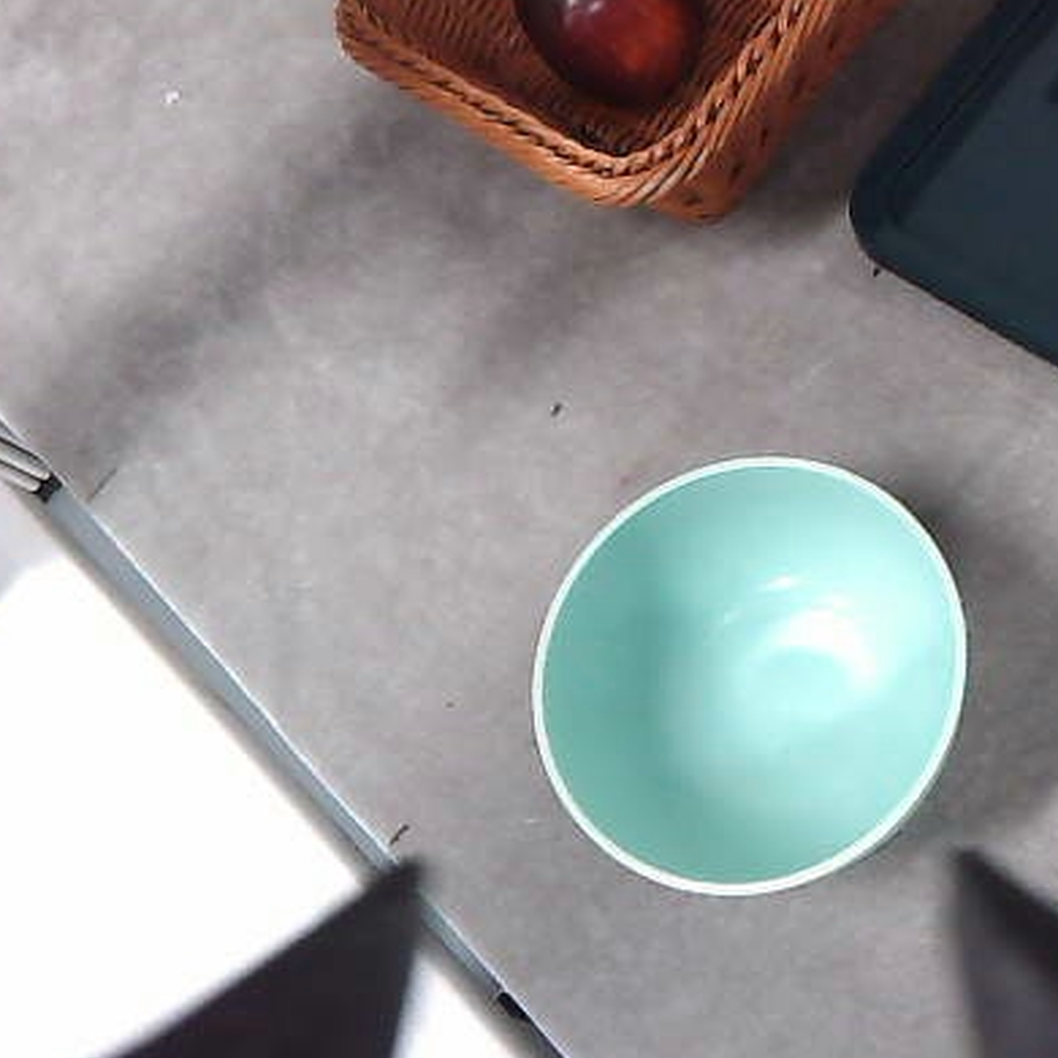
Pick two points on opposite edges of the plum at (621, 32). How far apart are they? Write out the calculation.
Actual span ≈ 6.3 cm
Opposite edges: (527, 32), (703, 32)
Span in the image = 703 - 527 = 176 px
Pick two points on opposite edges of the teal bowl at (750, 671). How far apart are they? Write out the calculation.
Actual span ≈ 11.6 cm
Opposite edges: (750, 459), (750, 893)
Span in the image = 893 - 459 = 434 px
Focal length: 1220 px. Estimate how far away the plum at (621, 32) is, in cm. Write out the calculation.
Depth = focal length × actual span / span in the image = 1220 × 6.3 / 176 = 43.7 cm
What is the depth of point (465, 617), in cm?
42.6
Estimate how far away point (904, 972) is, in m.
0.334
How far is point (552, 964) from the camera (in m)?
0.373
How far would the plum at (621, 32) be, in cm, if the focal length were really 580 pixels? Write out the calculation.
Depth = focal length × actual span / span in the image = 580 × 6.3 / 176 = 20.8 cm
